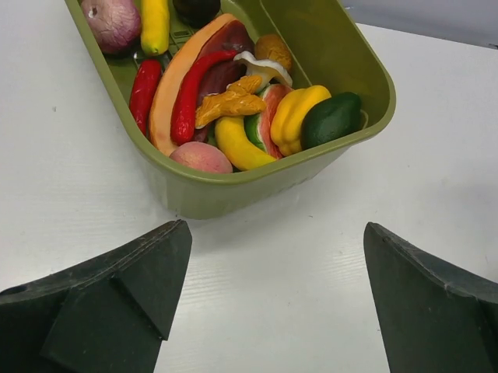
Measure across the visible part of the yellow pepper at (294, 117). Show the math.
Actual span ≈ 8.7 cm
Endpoints: (278, 148), (312, 86)
Span in the image = sqrt((312 - 278)^2 + (148 - 86)^2) = 71 px
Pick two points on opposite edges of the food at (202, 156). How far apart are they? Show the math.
Actual span ≈ 5.7 cm
Endpoints: (178, 148), (231, 166)
Span in the image = sqrt((231 - 178)^2 + (166 - 148)^2) = 56 px
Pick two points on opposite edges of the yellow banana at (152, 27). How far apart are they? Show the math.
Actual span ≈ 3.2 cm
Endpoints: (142, 27), (169, 28)
Span in the image = sqrt((169 - 142)^2 + (28 - 27)^2) = 27 px
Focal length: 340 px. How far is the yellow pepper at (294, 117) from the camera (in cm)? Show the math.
Depth = focal length * actual span / span in the image = 340 * 8.7 / 71 = 41.7 cm
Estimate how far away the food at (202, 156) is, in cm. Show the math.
Depth = focal length * actual span / span in the image = 340 * 5.7 / 56 = 34.6 cm
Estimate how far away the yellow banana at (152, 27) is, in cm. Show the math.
Depth = focal length * actual span / span in the image = 340 * 3.2 / 27 = 40.3 cm
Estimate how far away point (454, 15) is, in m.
0.740
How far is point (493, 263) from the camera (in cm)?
53.9
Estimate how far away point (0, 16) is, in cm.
42.3
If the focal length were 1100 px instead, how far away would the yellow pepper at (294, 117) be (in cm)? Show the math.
Depth = focal length * actual span / span in the image = 1100 * 8.7 / 71 = 134.8 cm
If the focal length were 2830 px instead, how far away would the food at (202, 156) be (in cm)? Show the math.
Depth = focal length * actual span / span in the image = 2830 * 5.7 / 56 = 288.1 cm
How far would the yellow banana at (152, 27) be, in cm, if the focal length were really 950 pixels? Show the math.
Depth = focal length * actual span / span in the image = 950 * 3.2 / 27 = 112.6 cm
